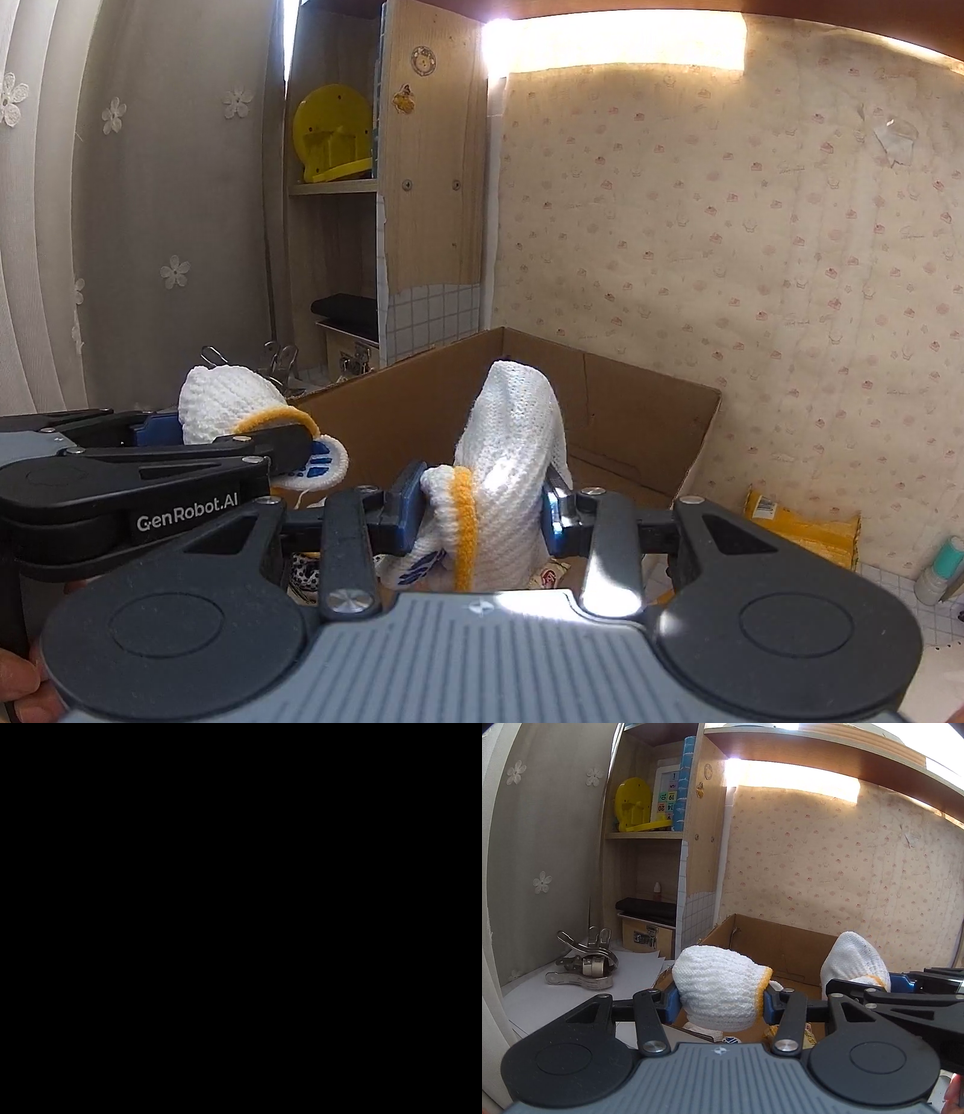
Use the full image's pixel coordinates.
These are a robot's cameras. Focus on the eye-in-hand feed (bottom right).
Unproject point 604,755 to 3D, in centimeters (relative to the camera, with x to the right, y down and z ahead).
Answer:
(-19.0, -28.4, 25.1)

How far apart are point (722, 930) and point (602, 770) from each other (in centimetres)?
34.6

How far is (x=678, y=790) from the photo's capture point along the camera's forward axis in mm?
321

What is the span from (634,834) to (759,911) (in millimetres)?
282

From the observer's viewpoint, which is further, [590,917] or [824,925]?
[590,917]

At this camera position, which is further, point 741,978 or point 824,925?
point 824,925

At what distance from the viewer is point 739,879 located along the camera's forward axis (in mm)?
443

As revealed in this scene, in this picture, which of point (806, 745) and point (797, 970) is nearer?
point (806, 745)

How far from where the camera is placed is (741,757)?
349 millimetres

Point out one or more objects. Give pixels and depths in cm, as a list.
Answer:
- open cardboard box [786,945]: 41.5 cm
- yellow cuff [760,990]: 11.5 cm

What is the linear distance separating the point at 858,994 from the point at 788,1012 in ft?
0.23

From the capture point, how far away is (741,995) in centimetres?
11.1

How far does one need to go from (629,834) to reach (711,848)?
15.6 cm

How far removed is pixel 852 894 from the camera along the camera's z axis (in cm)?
36.6

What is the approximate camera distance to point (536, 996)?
26.4cm

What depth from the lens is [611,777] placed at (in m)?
0.34

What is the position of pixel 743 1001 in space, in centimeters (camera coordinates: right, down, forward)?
(1.2, 3.8, 11.0)

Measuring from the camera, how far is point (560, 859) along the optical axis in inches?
11.14
